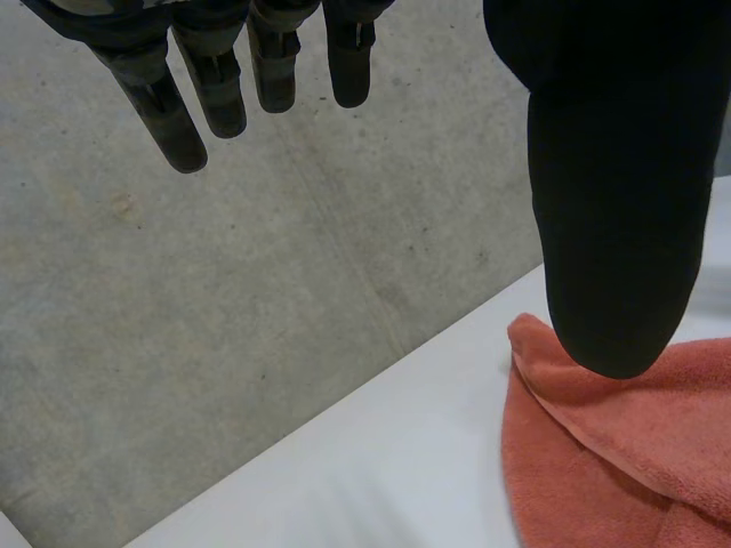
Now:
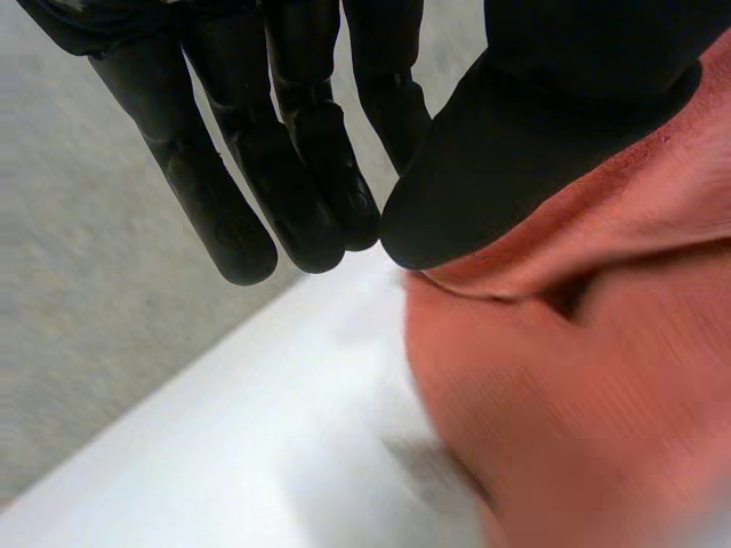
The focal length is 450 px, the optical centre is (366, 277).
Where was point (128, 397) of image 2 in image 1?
[234, 458]
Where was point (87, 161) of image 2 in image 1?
[230, 253]
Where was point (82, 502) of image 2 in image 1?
out of view
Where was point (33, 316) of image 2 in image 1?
[171, 381]
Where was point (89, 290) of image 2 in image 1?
[216, 362]
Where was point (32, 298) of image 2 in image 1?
[172, 365]
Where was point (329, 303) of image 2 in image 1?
[424, 400]
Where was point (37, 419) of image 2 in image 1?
[161, 469]
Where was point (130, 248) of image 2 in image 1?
[254, 328]
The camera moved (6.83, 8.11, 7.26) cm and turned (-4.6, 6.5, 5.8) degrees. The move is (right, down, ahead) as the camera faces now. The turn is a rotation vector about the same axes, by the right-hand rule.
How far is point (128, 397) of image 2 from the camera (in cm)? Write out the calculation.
Same point in image 1: (234, 458)
Lens distortion: small
Without the rotation = (234, 458) rotated by (4.6, -6.5, -5.8) degrees = (199, 438)
Shift in x = 199 - 128 = 71 px
Pixels from centre = 199 - 366 = -167 px
Depth = (focal length × move right - pixels from centre × move ahead) / shift = (450 × 6.83 - (-167) × 7.26) / 71 = (3073.5 - (-1212.42)) / 71 = 4285.92 / 71 = 60.4 cm
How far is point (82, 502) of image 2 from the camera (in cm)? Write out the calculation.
Same point in image 1: out of view, so can't triangulate
Depth ≈ 45.0 cm
